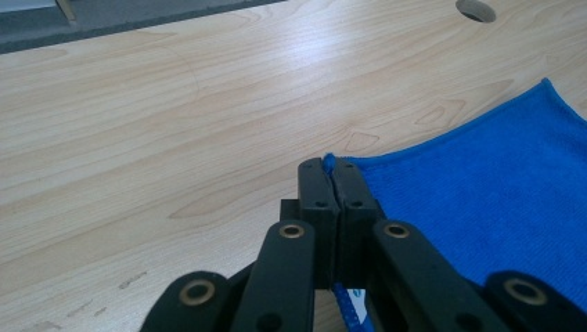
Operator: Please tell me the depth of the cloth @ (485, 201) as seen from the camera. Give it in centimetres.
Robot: The camera is 20.5cm from the cloth @ (485, 201).
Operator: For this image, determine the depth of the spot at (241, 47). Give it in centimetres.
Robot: It's roughly 26.5cm from the lens.
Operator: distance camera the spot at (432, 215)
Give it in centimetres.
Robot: It's 19.6cm away.
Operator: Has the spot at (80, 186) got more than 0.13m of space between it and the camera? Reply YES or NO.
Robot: YES.
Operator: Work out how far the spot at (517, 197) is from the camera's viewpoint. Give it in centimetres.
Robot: About 20.9cm.
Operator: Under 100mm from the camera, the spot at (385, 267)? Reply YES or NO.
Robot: YES.
